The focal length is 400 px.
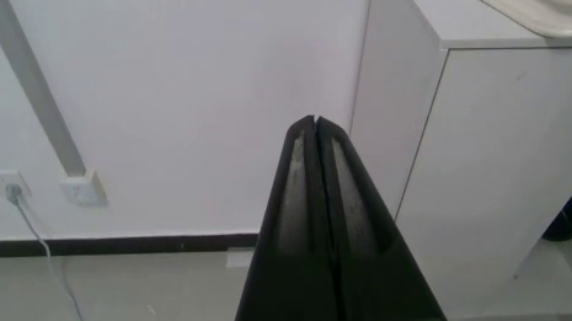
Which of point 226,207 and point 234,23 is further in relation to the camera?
point 226,207

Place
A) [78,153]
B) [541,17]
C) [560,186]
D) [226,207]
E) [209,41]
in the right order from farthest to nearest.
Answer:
[226,207], [78,153], [209,41], [560,186], [541,17]

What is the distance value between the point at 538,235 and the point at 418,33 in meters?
0.442

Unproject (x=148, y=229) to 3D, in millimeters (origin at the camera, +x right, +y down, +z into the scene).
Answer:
(-365, 181, 1048)

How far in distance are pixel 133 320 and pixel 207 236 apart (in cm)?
26.9

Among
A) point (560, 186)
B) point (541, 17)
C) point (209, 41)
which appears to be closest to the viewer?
point (541, 17)

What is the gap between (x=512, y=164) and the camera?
540 millimetres

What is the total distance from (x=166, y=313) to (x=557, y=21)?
3.256 feet

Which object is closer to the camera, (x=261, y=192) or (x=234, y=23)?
(x=234, y=23)

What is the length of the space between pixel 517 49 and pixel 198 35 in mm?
494

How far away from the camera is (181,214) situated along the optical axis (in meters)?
1.021

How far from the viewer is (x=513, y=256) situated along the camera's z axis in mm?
721

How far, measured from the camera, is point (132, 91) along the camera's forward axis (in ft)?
2.473

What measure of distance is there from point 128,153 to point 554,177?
0.783 meters

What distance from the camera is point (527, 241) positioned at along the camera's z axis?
0.689 m

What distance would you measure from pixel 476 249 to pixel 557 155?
228 mm

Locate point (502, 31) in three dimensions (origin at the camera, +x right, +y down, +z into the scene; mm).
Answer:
(223, -134, 408)

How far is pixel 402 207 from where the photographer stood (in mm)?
584

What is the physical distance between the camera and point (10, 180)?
88.3 centimetres

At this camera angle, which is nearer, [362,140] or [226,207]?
[362,140]

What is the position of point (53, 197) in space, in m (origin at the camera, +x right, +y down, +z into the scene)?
(-0.555, 0.088, 0.938)

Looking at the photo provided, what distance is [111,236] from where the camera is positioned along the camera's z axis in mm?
1055

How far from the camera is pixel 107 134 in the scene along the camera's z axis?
2.693 feet
